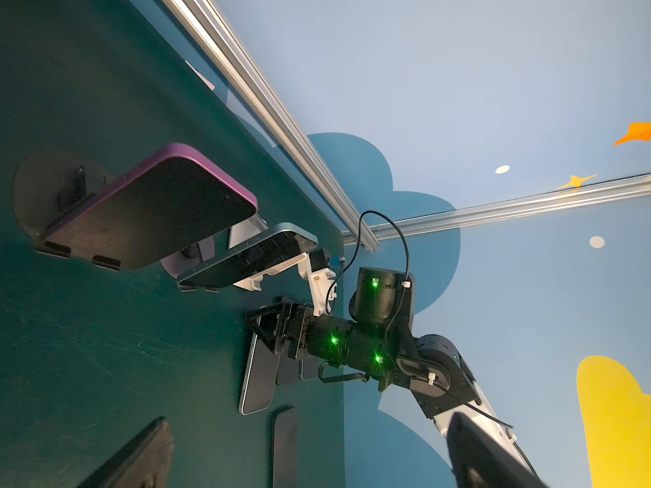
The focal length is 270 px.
Would a 60 millimeters advance of the TCP along its approach vector fall short of the purple-edged phone at pixel x=152, y=212? yes
Does the extended centerline of the gripper come within 38 millimeters of the silver-edged phone at pixel x=250, y=257? no
Along the approach vector, what's the offset from the TCP to the silver-edged phone at pixel x=250, y=257? 185 millimeters
